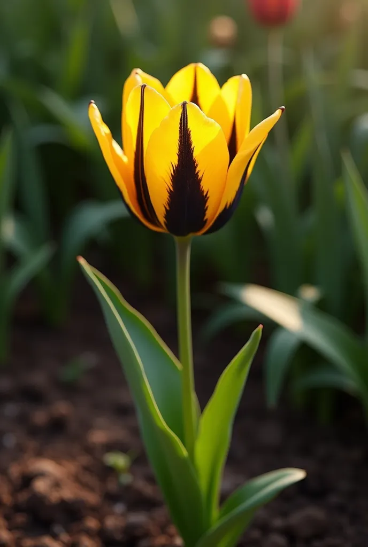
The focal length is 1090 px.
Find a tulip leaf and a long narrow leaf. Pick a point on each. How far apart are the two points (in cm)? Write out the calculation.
Tulip leaf: at (221, 424), depth ≈ 62.9 cm
Long narrow leaf: at (153, 403), depth ≈ 60.1 cm
Offset in the image plane ≈ 4.2 cm
Depth offset = 62.9 − 60.1 = 2.8 cm
Total distance = √(offset in the image plane² + depth offset²) = √(4.2² + 2.8²) = 5.0 cm
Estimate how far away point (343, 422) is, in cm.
88.1
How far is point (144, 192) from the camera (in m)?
0.572
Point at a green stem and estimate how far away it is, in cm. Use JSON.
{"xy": [185, 338], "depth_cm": 61.1}
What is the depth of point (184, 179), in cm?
55.6
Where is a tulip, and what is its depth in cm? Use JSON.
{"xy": [183, 204], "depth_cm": 56.4}
